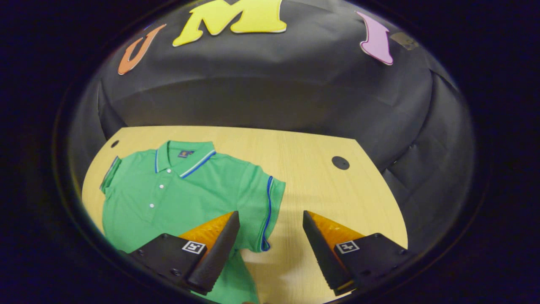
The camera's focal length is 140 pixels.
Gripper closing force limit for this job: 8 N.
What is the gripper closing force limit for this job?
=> 8 N
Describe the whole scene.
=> A green polo shirt with striped trim lies on a light wooden table, with two gripper fingers in the foreground. Behind the table is a black covering with large colourful letters on it. The view is a round fisheye image with dark edges.
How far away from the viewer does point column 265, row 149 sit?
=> It's roughly 34.7 cm from the lens.
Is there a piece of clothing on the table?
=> Yes, there is a piece of clothing lying on the table.
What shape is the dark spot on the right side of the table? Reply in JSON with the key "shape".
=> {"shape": "round"}
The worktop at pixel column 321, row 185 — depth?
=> The camera is 26.4 cm from the worktop at pixel column 321, row 185.
